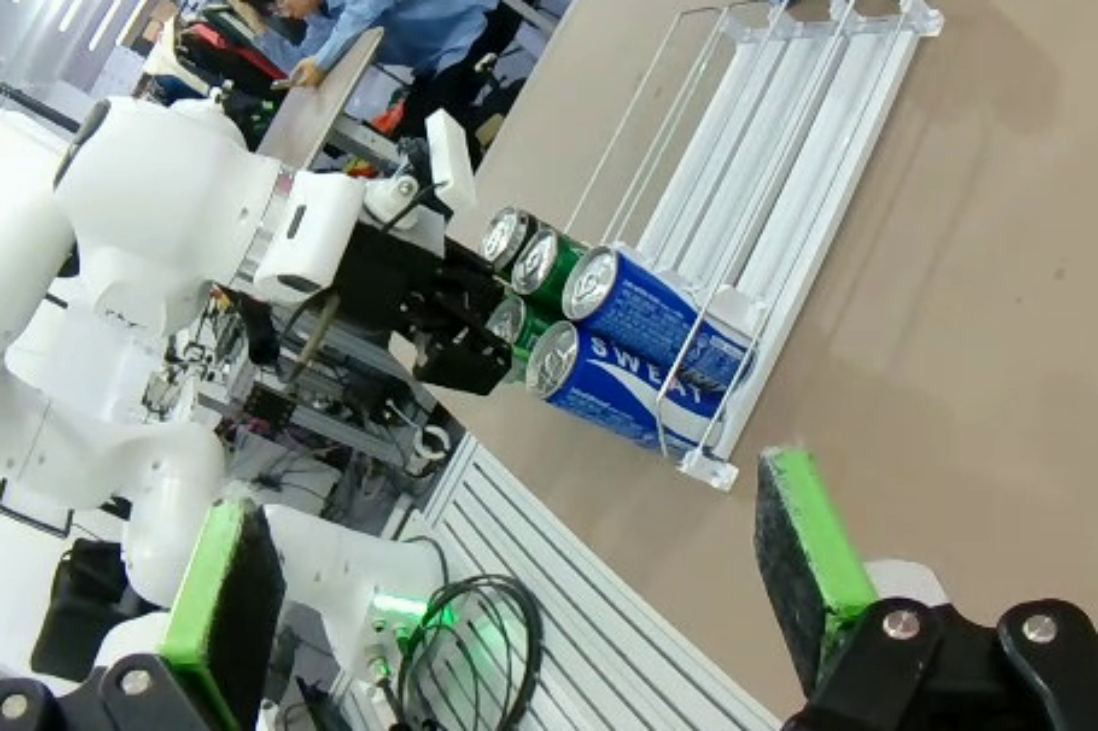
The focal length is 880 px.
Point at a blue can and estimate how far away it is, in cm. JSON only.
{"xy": [611, 295], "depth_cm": 53.1}
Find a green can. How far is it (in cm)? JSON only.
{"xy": [541, 271], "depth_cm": 61.2}
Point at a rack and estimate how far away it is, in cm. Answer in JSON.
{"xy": [739, 191], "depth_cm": 70.3}
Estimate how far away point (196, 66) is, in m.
3.80
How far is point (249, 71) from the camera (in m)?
3.72
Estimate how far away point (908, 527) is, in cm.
44.6
